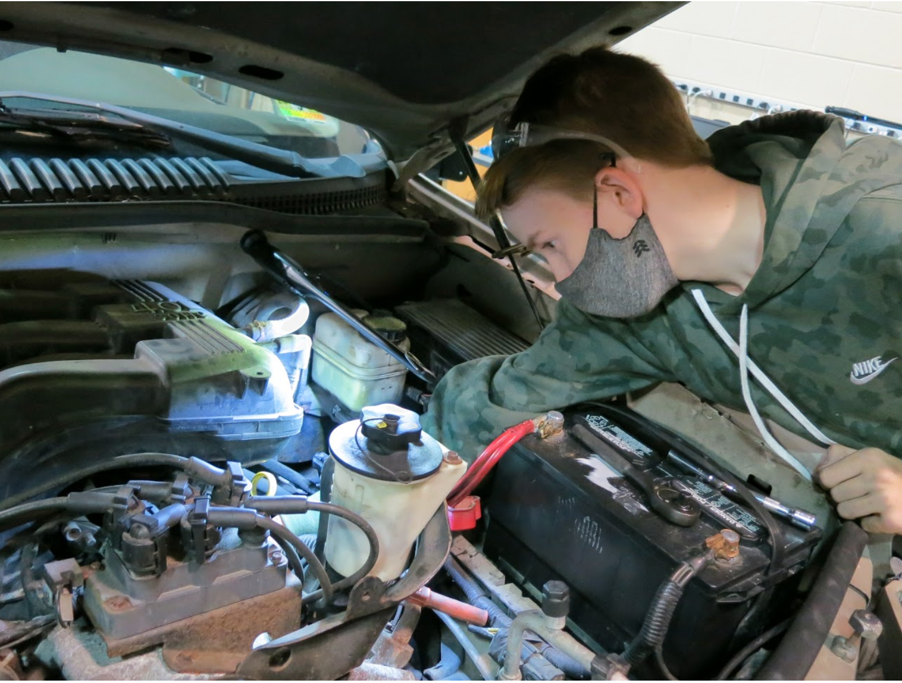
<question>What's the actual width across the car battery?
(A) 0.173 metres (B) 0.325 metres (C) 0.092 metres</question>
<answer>A</answer>
